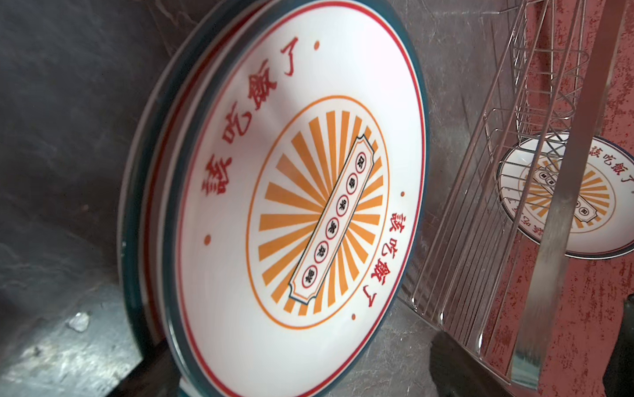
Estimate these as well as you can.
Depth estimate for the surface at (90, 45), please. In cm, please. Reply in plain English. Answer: The surface at (90, 45) sits about 8.7 cm away.
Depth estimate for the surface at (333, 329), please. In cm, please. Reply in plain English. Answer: The surface at (333, 329) sits about 17.4 cm away.
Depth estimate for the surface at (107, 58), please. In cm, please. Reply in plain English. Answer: The surface at (107, 58) sits about 9.1 cm away.
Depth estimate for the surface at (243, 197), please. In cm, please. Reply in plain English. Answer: The surface at (243, 197) sits about 10.7 cm away.
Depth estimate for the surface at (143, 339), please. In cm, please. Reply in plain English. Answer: The surface at (143, 339) sits about 8.9 cm away.
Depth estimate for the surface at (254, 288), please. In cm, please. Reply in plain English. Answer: The surface at (254, 288) sits about 12.3 cm away.
